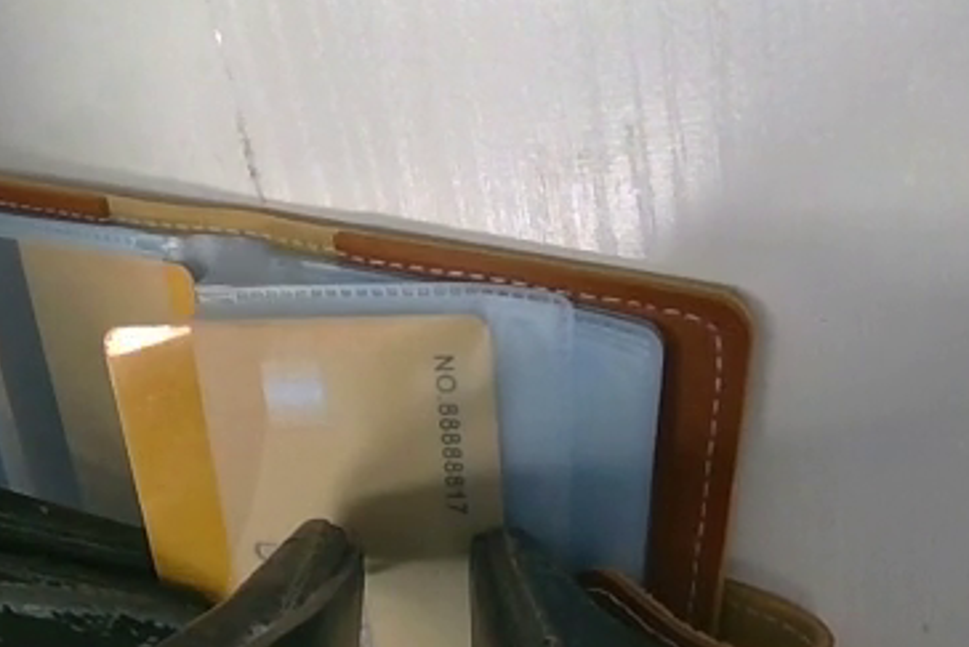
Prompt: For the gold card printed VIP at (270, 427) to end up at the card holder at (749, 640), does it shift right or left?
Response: Right

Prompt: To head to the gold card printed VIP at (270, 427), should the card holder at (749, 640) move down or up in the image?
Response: Up

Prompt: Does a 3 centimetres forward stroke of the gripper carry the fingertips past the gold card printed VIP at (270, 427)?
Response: Yep

